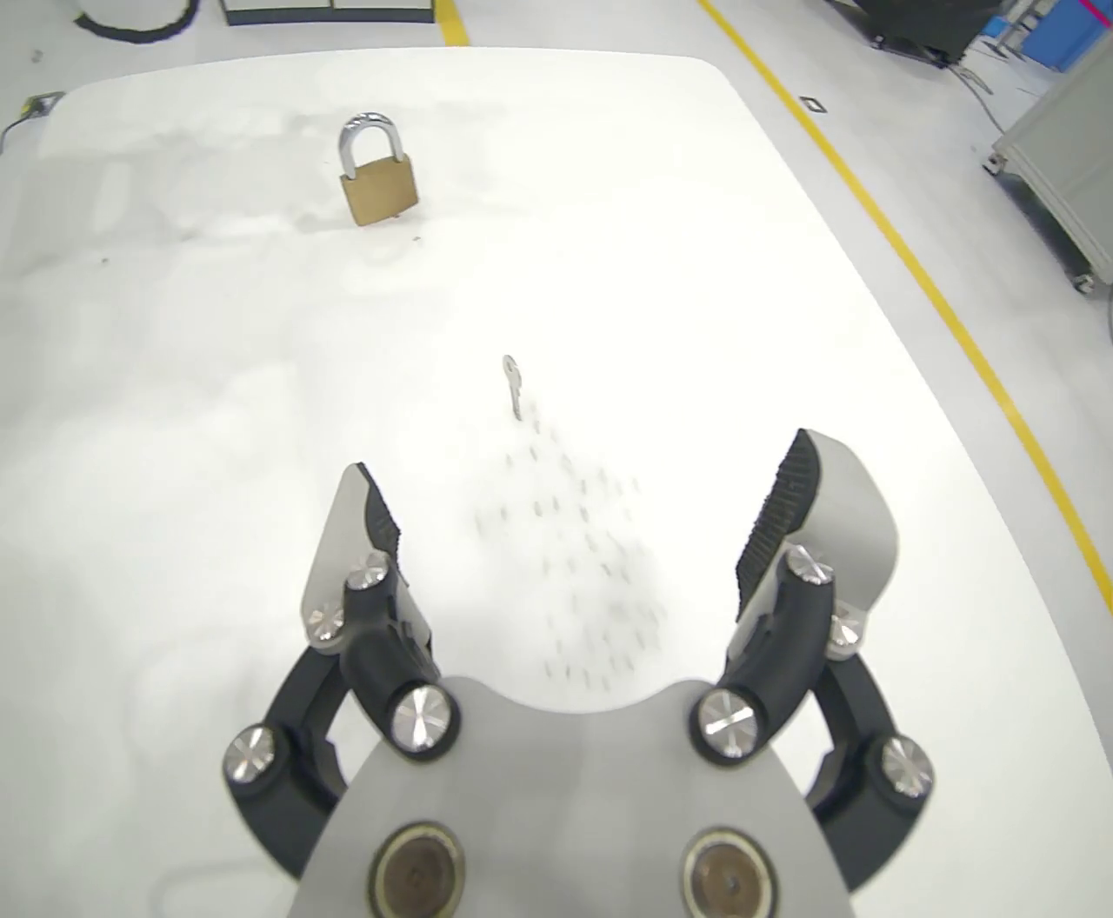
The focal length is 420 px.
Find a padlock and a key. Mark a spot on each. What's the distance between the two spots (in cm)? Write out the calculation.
Padlock: pixel (380, 184), depth ≈ 24.8 cm
Key: pixel (516, 387), depth ≈ 24.1 cm
Gap across the image ≈ 15.6 cm
Depth gap = 24.8 - 24.1 = 0.7 cm
Total distance = √(gap across the image² + depth gap²) = √(15.6² + 0.7²) = 15.6 cm
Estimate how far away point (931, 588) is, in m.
0.245
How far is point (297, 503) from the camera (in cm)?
20.1
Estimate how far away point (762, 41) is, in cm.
204.5
